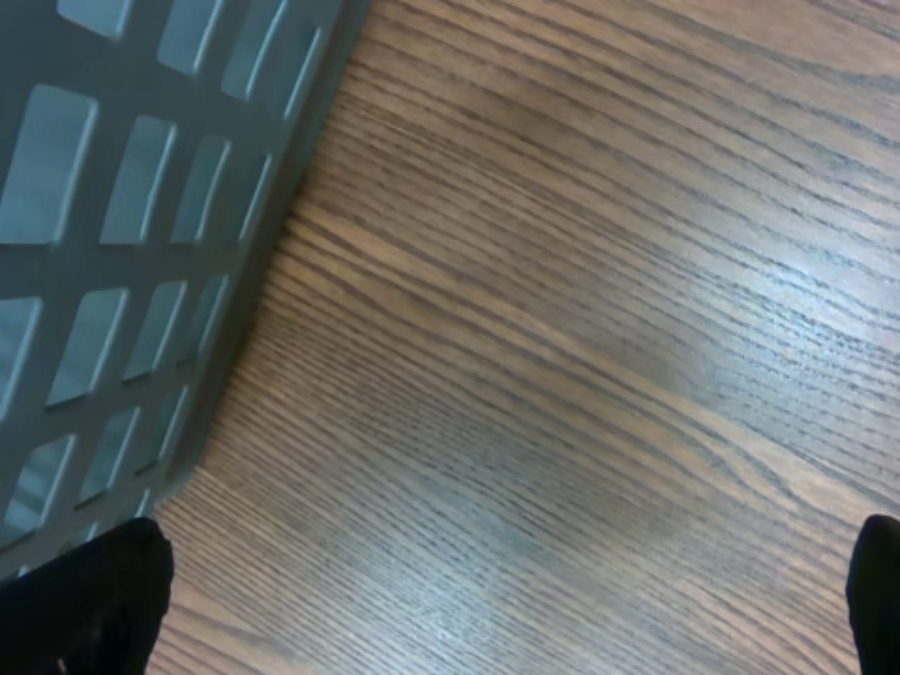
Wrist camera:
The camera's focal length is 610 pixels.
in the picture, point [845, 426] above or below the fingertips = above
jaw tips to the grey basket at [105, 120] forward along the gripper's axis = 4.2 cm
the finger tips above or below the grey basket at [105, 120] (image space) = below
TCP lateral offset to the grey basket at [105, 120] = 6.7 cm to the left
